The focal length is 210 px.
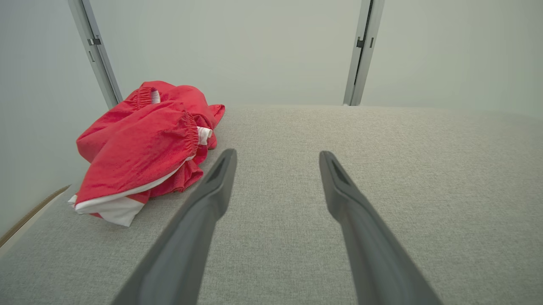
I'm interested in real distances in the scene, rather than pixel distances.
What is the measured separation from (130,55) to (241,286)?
949mm

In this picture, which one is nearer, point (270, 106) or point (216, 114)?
point (216, 114)

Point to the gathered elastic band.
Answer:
(191, 131)

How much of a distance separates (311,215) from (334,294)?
0.080m

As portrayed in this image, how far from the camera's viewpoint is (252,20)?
744 millimetres

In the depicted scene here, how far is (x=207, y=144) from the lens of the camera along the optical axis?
0.305m

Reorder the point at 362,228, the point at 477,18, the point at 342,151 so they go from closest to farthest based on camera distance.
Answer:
the point at 362,228
the point at 342,151
the point at 477,18

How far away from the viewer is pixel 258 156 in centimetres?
32.9

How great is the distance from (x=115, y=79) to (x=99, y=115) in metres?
0.216

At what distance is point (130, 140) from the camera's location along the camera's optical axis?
0.674ft

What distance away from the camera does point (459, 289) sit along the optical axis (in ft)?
0.610

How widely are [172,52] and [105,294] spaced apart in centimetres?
83.4

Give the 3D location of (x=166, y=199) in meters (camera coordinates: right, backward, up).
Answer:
(-0.134, -0.265, -0.069)

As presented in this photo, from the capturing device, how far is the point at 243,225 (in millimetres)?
235

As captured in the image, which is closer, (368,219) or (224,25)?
(368,219)

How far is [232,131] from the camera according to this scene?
1.307ft

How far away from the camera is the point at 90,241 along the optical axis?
219 mm

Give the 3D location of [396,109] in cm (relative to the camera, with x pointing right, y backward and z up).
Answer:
(31.2, -50.8, 9.2)

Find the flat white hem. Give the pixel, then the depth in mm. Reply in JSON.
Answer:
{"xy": [110, 207], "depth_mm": 201}
